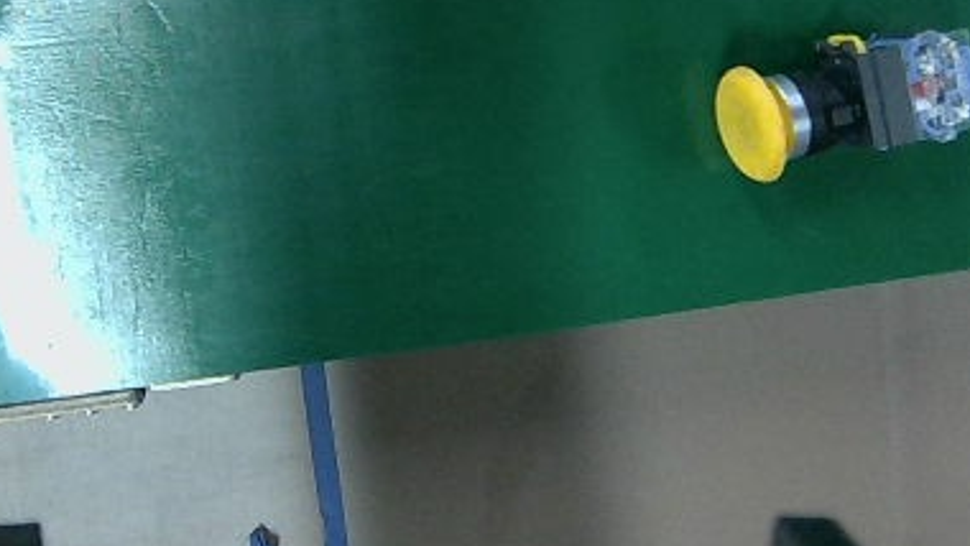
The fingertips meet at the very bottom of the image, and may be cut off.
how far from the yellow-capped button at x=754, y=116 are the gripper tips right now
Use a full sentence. The straight-line distance between the gripper tips and the yellow-capped button at x=754, y=116 is 26.5 centimeters.
